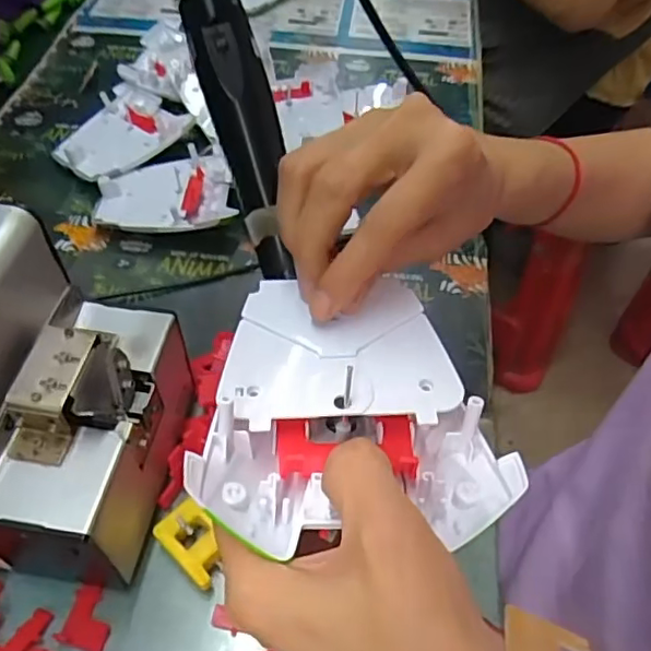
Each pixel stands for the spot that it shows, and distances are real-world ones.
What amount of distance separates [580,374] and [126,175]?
106.5cm

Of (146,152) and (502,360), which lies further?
(502,360)

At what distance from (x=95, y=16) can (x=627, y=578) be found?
0.70m

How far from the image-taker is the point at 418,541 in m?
0.16

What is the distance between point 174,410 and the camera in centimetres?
36.5

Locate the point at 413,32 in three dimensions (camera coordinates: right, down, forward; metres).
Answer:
(0.094, -0.314, 0.666)

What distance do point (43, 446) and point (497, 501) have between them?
20.0cm

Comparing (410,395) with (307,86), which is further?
(307,86)

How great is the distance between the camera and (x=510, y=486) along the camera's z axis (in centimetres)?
19.2

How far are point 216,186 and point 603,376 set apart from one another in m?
1.03

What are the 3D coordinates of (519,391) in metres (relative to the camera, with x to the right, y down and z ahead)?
(0.394, 0.134, 1.263)

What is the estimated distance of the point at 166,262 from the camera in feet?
1.51

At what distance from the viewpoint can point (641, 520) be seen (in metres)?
0.30

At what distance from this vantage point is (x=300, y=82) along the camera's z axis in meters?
0.52

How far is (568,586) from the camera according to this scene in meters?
0.38

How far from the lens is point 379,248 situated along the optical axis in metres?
0.22

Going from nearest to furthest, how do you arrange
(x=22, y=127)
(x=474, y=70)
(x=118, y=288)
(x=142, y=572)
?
(x=142, y=572)
(x=118, y=288)
(x=22, y=127)
(x=474, y=70)

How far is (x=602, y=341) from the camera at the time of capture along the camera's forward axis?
1.43 metres

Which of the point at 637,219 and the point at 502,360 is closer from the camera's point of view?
the point at 637,219

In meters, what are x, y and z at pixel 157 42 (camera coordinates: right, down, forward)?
(-0.162, -0.273, 0.599)

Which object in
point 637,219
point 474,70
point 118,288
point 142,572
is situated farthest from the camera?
point 474,70

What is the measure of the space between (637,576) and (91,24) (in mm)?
690

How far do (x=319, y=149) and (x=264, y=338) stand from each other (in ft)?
0.23
